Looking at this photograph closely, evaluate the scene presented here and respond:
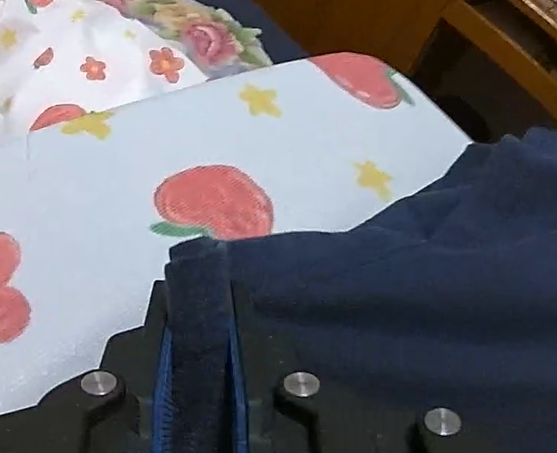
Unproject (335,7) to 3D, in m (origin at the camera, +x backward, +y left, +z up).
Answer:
(-1.259, -0.188, 0.644)

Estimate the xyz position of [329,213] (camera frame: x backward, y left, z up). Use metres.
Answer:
(-0.215, -0.024, 0.006)

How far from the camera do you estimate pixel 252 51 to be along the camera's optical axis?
74.3 centimetres

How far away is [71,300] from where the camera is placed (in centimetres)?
14.5

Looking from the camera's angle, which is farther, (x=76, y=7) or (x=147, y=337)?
(x=76, y=7)

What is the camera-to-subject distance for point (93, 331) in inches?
5.63

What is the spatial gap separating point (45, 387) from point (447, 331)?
12.9 centimetres

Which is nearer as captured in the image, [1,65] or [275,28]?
[1,65]

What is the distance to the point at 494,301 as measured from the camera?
14.6cm

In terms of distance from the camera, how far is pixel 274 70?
0.866 feet

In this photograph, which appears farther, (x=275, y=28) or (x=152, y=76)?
(x=275, y=28)

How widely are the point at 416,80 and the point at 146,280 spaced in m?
1.267

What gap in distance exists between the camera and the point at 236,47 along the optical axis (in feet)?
2.407

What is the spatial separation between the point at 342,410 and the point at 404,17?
1251 mm

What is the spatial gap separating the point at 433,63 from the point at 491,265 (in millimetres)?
1238

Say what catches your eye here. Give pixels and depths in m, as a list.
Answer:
- navy garment (437, 316): 0.141 m

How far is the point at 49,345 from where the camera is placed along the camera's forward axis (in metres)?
0.134

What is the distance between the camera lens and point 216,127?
21.8 cm
